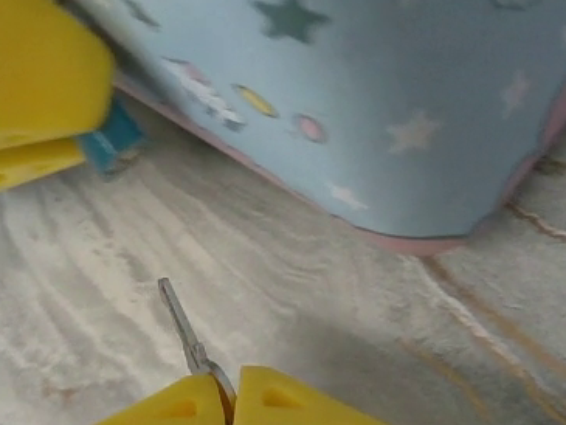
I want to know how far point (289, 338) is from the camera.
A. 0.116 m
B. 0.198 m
A. 0.116 m
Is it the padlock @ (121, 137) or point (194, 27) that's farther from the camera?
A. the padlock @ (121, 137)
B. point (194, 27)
A. the padlock @ (121, 137)
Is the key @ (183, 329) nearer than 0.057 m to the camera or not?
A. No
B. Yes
A. No
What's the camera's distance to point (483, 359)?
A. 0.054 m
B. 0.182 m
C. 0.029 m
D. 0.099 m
D. 0.099 m
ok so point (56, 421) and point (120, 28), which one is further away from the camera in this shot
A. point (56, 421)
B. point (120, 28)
A. point (56, 421)
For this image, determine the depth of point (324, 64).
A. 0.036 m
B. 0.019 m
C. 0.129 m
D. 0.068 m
D. 0.068 m
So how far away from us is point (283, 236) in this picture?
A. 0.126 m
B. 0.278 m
A. 0.126 m
